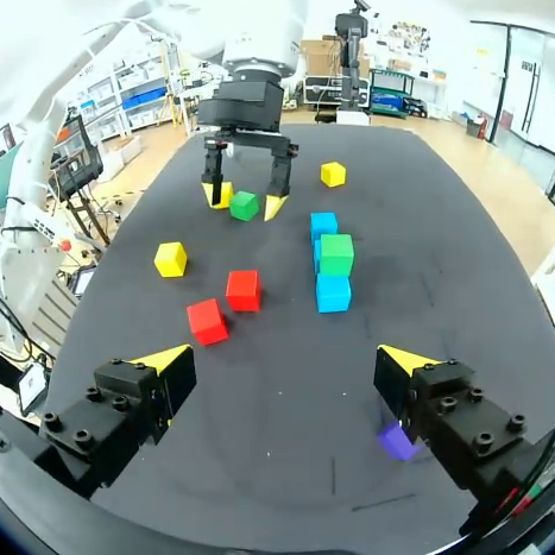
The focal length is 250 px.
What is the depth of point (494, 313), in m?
0.23
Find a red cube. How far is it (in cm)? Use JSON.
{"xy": [243, 290], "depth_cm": 24.0}
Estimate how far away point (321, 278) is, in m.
0.24
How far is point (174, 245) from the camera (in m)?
0.28
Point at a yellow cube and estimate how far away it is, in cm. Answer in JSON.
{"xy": [171, 257], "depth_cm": 27.1}
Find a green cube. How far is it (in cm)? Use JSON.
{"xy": [338, 252], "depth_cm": 23.0}
